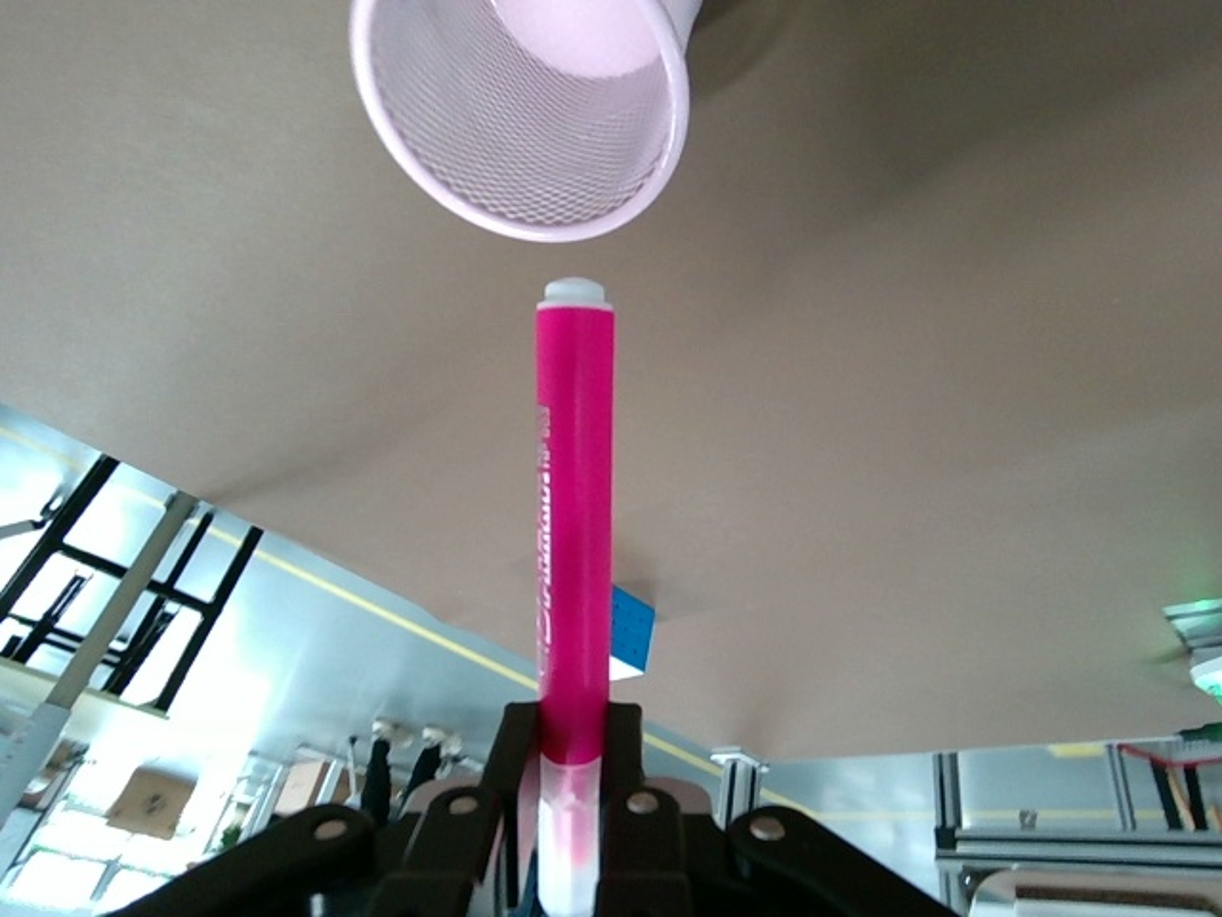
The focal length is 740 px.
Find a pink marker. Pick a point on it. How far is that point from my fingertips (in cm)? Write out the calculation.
Where the fingertips would meet: pixel (570, 746), depth ≈ 16.4 cm
Pink marker: pixel (575, 319), depth ≈ 13.1 cm
Ahead = object depth - fingertip depth = 13.1 - 16.4 = -3.3 cm
Right of the fingertips ≈ 0.3 cm
Down from the fingertips ≈ -8.8 cm
Distance = sqrt(ahead^2 + right^2 + down^2) = sqrt((-3.3)^2 + 0.3^2 + (-8.8)^2) = 9.4 cm
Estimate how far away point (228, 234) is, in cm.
38.0
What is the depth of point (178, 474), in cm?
60.5
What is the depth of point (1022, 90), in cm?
26.0
